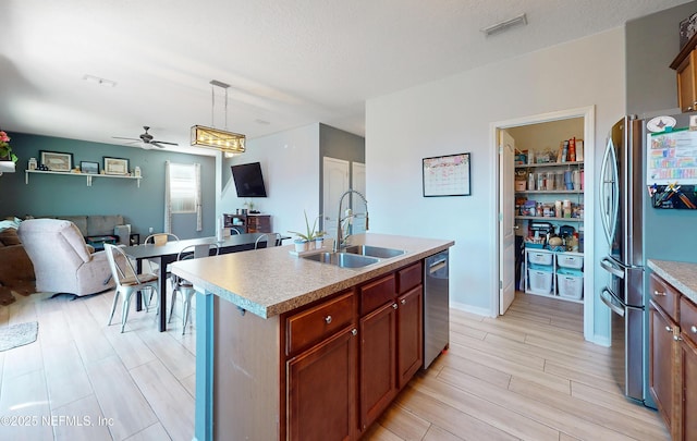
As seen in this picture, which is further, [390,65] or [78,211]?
[78,211]

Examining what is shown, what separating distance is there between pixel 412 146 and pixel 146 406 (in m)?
3.37

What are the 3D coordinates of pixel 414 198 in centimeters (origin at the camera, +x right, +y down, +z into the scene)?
(81, -27, 351)

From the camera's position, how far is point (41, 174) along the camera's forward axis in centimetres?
593

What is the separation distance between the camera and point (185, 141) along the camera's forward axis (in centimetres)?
655

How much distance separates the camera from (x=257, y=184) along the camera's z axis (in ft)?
19.7

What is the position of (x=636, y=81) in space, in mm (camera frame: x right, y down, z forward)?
(2259, -1093, 2229)

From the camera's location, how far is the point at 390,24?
230 cm

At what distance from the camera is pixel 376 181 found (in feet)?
12.6

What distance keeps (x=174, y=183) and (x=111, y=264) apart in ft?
18.4

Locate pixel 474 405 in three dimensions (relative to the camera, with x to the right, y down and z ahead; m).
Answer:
(0.76, 1.12, 1.71)

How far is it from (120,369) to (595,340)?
382cm

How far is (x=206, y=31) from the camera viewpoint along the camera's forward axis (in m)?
2.37

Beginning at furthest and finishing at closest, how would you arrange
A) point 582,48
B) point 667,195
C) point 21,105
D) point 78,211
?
1. point 78,211
2. point 21,105
3. point 582,48
4. point 667,195

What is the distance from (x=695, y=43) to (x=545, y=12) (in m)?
0.90

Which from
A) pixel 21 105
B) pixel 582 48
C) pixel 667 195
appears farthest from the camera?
pixel 21 105

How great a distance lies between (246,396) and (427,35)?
9.38 ft

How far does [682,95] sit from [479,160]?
4.64ft

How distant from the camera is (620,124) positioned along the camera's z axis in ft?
6.19

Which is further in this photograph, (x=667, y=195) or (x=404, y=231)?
(x=404, y=231)

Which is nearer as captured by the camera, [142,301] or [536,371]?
[536,371]

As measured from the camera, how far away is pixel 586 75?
247 centimetres

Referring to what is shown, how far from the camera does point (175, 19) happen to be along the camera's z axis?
2.21 m
